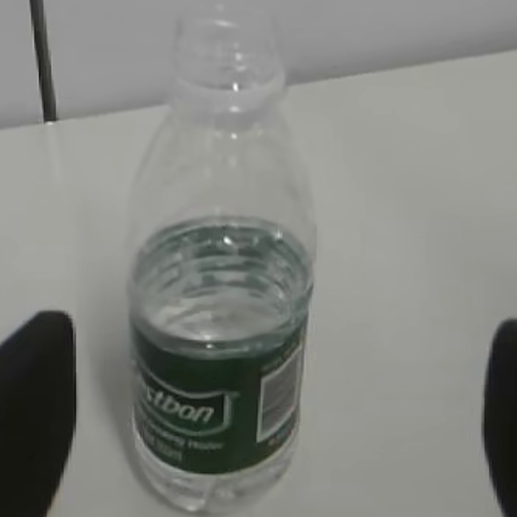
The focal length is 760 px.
Distance of the bottle at (221, 205) from the gripper fingertips?
My estimate: 9.4 centimetres.
